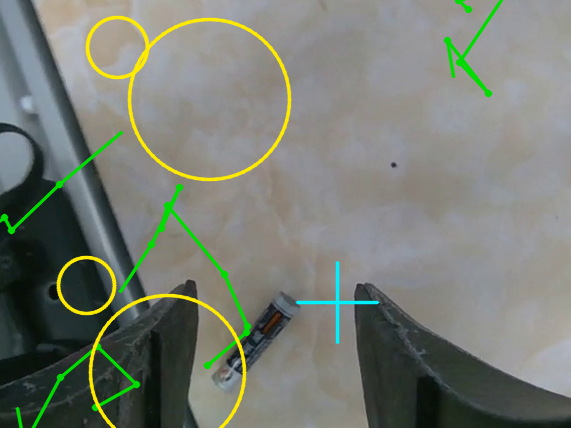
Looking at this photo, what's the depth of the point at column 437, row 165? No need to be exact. It's about 18 centimetres away.
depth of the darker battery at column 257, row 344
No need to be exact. It's about 18 centimetres away.
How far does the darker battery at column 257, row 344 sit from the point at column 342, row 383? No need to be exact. 3 centimetres
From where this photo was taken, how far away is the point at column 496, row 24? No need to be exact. I'd estimate 18 centimetres.
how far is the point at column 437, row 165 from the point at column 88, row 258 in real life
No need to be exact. 14 centimetres
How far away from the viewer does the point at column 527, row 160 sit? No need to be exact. About 17 centimetres from the camera.
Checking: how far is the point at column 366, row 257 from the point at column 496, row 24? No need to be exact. Around 10 centimetres.
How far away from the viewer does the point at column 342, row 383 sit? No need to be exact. Depth: 18 centimetres.
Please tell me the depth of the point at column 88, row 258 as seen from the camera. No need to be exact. 21 centimetres.
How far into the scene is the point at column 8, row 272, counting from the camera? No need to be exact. Looks like 20 centimetres.
